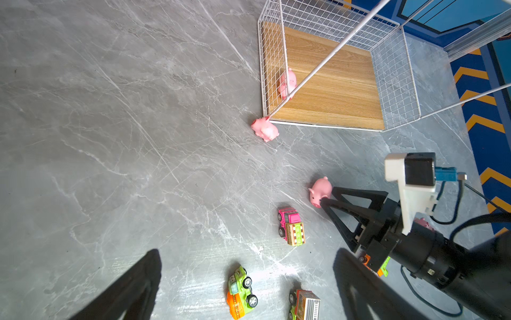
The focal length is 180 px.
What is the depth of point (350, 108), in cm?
38.4
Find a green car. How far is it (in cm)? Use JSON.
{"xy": [242, 301], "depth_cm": 23.5}
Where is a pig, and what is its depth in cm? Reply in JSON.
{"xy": [322, 188], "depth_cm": 31.2}
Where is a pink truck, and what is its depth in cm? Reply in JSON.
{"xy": [291, 224], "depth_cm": 27.0}
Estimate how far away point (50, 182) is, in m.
0.214
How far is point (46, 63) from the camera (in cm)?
23.3
